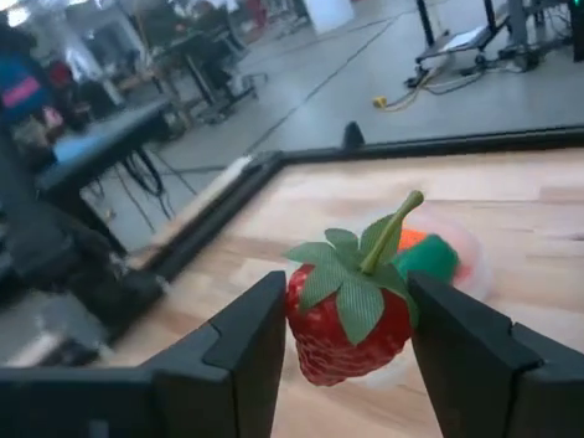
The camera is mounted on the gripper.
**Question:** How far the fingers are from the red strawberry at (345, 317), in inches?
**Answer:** ~0.8 in.

